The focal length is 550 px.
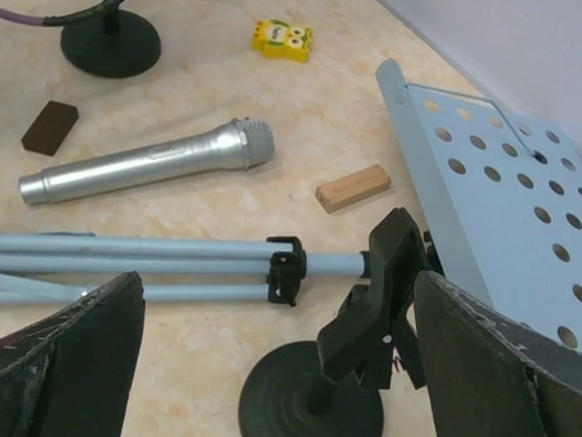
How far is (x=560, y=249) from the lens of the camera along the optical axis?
0.506 m

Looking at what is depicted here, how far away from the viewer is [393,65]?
0.523m

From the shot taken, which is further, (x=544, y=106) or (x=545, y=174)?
(x=544, y=106)

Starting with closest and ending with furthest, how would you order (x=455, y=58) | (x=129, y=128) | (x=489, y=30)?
(x=129, y=128)
(x=489, y=30)
(x=455, y=58)

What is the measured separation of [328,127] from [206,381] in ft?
1.012

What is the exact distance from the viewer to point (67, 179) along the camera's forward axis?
19.11 inches

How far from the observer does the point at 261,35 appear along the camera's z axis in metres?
0.658

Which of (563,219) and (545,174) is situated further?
(545,174)

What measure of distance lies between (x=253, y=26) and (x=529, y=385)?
0.677 m

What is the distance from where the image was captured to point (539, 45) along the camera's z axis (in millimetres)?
627

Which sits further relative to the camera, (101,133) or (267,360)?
(101,133)

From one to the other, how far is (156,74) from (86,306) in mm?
548

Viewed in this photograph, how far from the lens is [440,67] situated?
69.9cm

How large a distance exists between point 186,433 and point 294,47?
1.463ft

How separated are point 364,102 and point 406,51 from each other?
0.416ft

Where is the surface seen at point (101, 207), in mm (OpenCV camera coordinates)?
(-173, -10, 505)

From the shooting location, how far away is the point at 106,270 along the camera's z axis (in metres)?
0.437

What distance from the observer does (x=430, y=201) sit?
0.448 metres

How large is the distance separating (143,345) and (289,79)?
354 mm

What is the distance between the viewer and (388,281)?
220 mm

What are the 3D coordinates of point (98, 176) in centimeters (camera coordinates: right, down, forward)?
(-17.2, -3.7, 49.4)

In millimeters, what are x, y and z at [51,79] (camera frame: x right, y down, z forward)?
(-258, -149, 591)

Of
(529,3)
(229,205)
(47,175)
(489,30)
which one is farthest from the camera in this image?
(489,30)
